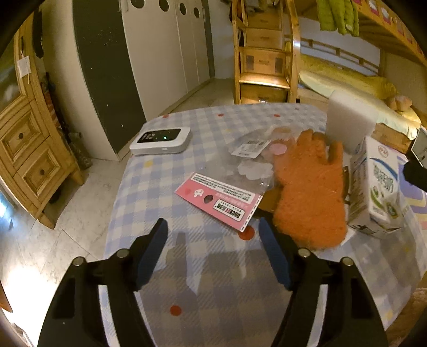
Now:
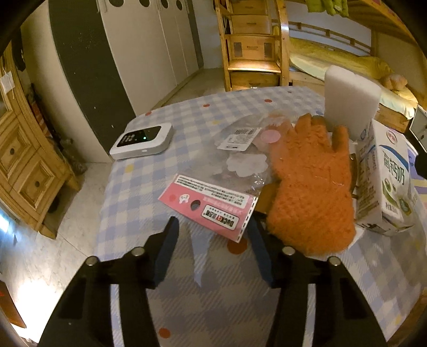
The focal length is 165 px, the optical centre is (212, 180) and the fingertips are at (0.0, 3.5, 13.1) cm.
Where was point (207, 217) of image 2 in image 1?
[218, 209]
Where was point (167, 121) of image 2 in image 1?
[185, 125]
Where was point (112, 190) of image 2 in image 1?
[131, 181]
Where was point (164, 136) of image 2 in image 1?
[184, 138]
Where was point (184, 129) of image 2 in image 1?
[200, 134]
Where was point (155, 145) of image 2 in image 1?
[175, 144]
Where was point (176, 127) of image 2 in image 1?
[193, 132]
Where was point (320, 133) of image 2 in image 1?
[319, 147]
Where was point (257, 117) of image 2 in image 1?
[267, 131]
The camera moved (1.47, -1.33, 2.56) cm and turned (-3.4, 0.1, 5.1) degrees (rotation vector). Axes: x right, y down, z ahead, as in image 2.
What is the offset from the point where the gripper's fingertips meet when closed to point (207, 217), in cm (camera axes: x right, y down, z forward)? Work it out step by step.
In image 1: (218, 209)
Lens distortion: small
With the camera's turn undone = (218, 209) rotated by (3.4, -0.1, -5.1) degrees = (220, 198)
Shift in y = 198 - 217 = -19 px
Pixels from centre = 198 - 180 = 18 px
Depth = (focal length × move down - pixels from centre × move ahead) / shift = (165 × (-1.33) - 18 × 2.56) / (-19) = (-219.45 - 46.08) / (-19) = -265.53 / (-19) = 14.0 cm
Right of the camera = (x - centre x) × depth / focal length = (207 - 212) × 14.0 / 165 = -0.4 cm
Down from the camera = (y - centre y) × depth / focal length = (217 - 180) × 14.0 / 165 = 3.1 cm
From the fingertips = (right, down, depth) - fingertips = (-0.4, 3.1, 14.0) - (0.0, 3.5, 13.1) = (-0.4, -0.4, 0.9) cm
Between the fingers? maybe
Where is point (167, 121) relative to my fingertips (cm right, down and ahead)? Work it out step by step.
In image 1: (185, 125)
Lens distortion: too large to triangulate
Depth ≈ 26.3 cm
Right of the camera ≈ -7.8 cm
Down from the camera ≈ -10.2 cm
From the fingertips = (right, down, depth) - fingertips = (-7.8, -10.2, 26.3) - (0.0, 3.5, 13.1) = (-7.8, -13.7, 13.2) cm
Between the fingers? no
